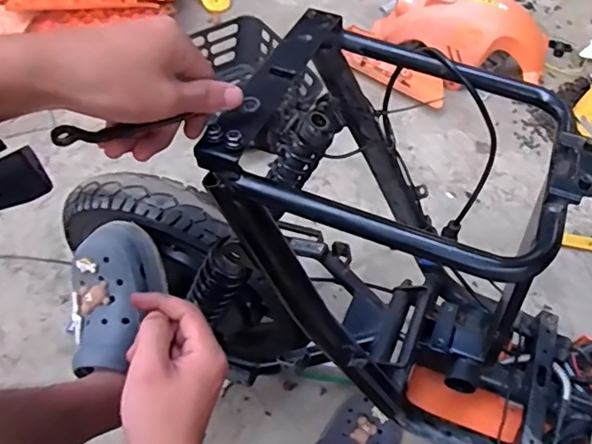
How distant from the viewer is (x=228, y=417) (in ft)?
2.962

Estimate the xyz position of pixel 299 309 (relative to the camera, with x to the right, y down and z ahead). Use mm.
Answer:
(5, 81, 493)

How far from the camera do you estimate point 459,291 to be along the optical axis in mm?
695

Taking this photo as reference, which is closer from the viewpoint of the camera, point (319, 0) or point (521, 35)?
point (521, 35)

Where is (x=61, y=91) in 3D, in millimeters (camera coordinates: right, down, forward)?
(-126, -71, 309)

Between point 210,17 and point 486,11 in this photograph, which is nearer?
point 486,11

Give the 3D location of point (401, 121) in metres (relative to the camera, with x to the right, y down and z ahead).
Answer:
(0.255, -0.239, 1.241)

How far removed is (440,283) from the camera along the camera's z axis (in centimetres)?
69.8

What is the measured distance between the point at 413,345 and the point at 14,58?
0.507 meters

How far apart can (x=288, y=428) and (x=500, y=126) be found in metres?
0.843

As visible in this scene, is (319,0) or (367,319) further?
(319,0)

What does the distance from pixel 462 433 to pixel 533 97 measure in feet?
1.330

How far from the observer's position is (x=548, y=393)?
63.2cm

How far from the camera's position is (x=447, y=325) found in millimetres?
645

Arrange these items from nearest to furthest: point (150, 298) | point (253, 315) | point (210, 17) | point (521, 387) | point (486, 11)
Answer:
1. point (150, 298)
2. point (521, 387)
3. point (253, 315)
4. point (486, 11)
5. point (210, 17)

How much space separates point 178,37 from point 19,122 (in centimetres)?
104.7

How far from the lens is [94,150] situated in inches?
46.63

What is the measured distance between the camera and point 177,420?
1.226ft

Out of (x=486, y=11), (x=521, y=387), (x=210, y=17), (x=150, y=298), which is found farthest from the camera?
(x=210, y=17)

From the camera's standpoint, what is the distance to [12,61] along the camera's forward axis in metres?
0.296

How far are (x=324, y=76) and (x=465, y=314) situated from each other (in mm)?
346

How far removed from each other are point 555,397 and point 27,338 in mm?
863

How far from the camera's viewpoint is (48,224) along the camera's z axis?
112.5cm
